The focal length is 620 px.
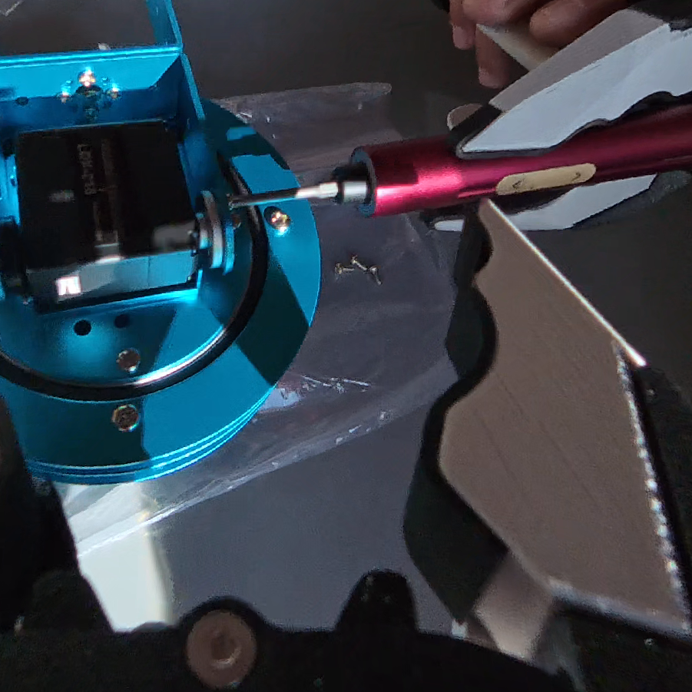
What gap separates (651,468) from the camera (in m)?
0.083

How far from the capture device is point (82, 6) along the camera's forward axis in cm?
26.9

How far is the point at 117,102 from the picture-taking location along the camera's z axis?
15.8cm

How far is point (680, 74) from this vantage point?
186 mm

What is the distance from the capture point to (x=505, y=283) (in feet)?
0.353

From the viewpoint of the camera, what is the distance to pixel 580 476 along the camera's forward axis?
0.080 metres
